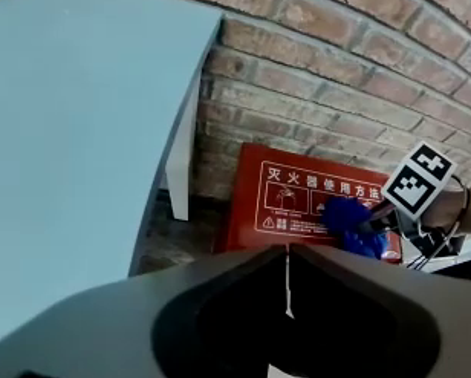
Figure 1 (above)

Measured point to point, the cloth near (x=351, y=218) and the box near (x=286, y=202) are 11.9 cm apart.
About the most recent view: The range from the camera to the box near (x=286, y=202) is 40.9 cm.
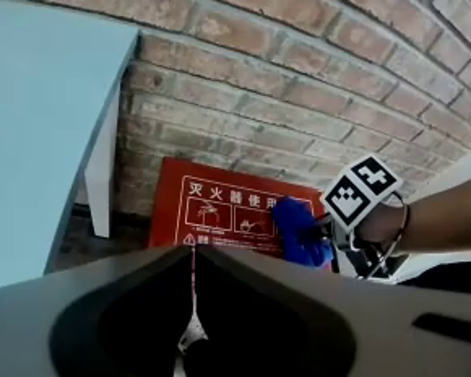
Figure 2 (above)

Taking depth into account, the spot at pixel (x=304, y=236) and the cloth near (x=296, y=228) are 2.1 cm apart.
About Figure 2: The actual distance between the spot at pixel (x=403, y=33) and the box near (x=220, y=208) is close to 41.2 cm.
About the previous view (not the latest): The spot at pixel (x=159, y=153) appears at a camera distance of 15.7 cm.
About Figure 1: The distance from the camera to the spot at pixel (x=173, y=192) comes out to 63.0 cm.
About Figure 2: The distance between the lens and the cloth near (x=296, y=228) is 45.8 cm.
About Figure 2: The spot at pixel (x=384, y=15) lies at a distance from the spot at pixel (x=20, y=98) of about 44.2 cm.
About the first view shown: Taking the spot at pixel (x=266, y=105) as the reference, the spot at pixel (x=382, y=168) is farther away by 16.3 cm.
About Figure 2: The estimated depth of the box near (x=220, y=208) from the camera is 44.3 cm.
